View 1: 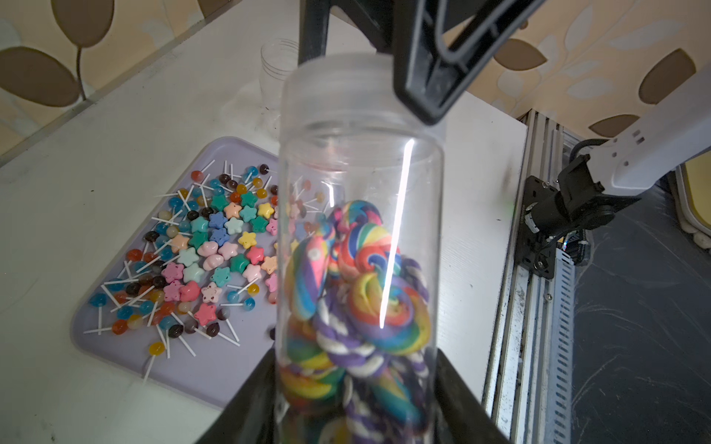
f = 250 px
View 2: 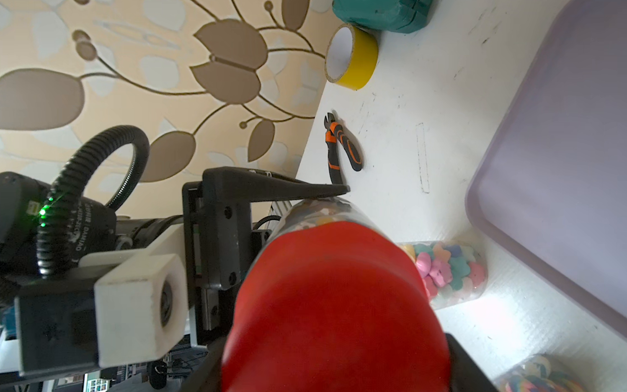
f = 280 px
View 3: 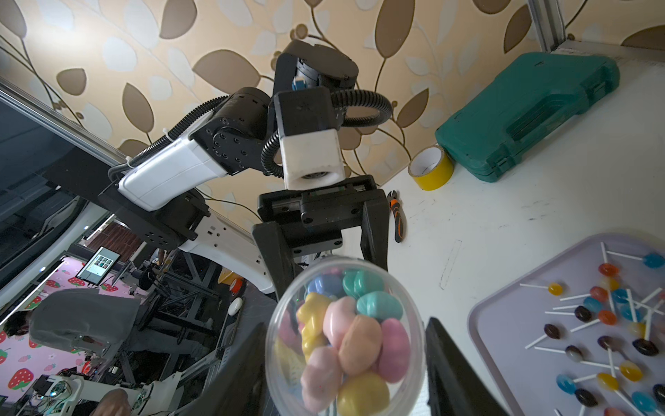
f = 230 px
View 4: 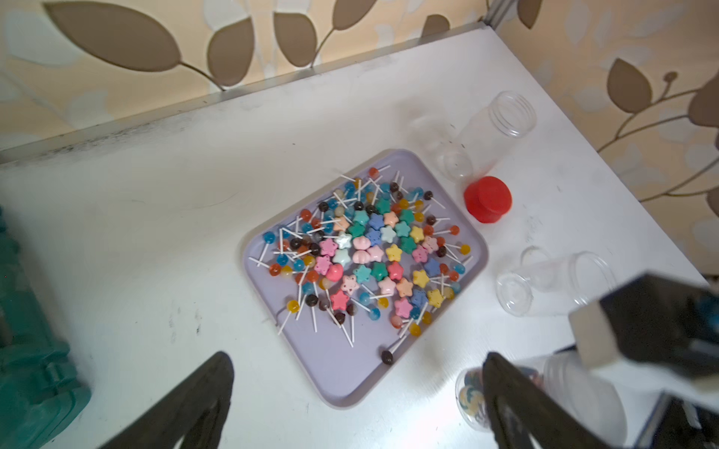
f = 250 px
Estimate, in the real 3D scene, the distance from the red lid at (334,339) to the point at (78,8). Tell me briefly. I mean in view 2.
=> 617 mm or so.
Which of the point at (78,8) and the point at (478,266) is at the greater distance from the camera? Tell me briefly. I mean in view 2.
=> The point at (78,8) lies farther out.
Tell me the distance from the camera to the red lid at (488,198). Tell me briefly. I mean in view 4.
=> About 401 mm.
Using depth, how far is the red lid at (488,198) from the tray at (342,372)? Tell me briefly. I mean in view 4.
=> Somewhere around 322 mm.
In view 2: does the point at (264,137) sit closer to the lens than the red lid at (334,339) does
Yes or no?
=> no
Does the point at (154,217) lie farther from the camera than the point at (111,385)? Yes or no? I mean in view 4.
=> yes
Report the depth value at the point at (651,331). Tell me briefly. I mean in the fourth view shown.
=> It's 127 mm away.
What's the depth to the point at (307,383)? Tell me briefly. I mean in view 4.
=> 287 mm or so.
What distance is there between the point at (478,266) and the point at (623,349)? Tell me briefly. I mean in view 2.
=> About 109 mm apart.
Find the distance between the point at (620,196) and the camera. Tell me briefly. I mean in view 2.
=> Around 197 mm.
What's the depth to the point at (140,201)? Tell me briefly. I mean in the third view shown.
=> Approximately 327 mm.
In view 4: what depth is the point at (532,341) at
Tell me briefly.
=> It's about 366 mm away.
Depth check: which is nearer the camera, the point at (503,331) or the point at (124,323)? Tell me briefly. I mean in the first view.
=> Looks like the point at (124,323).
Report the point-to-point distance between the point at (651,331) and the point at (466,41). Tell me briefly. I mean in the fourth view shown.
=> Somewhere around 652 mm.
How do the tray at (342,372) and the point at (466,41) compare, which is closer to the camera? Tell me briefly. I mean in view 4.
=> The tray at (342,372) is nearer.
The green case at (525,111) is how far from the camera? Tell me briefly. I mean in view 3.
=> Roughly 413 mm from the viewpoint.
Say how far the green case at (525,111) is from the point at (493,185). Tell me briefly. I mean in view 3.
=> Best guess: 131 mm.
